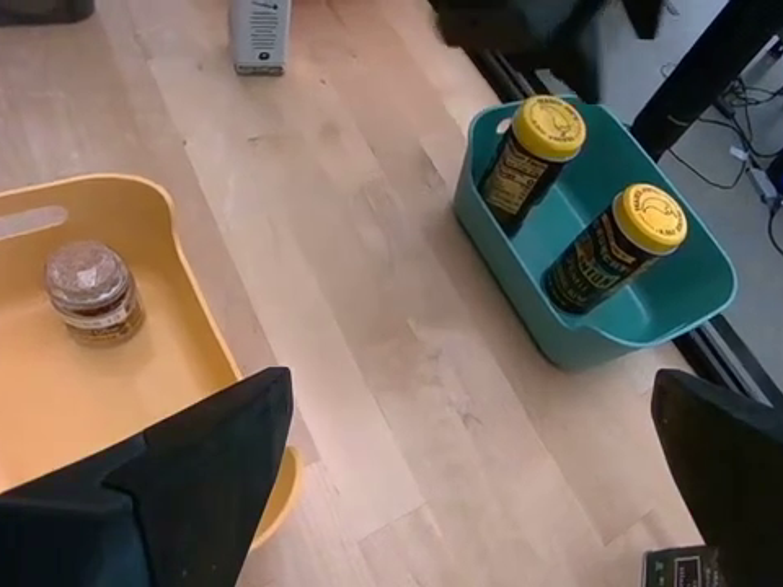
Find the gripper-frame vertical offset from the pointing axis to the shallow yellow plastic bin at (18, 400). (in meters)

Down: 0.095 m.

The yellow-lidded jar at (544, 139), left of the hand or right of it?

Right.

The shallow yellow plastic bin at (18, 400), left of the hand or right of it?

Left.

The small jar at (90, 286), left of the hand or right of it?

Left.

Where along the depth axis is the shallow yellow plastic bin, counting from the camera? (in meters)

Approx. 0.281 m.

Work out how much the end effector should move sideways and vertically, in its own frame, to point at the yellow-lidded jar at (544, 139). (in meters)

Right: 0.068 m, up: 0.030 m.

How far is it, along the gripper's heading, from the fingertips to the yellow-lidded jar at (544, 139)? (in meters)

Approx. 0.262 m.

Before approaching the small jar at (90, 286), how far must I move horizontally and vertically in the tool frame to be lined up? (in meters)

Left: 0.177 m, down: 0.032 m.

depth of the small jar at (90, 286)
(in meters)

Approx. 0.262 m.

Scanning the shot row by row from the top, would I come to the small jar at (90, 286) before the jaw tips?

Yes.

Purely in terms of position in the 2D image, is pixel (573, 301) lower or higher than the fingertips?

Higher.

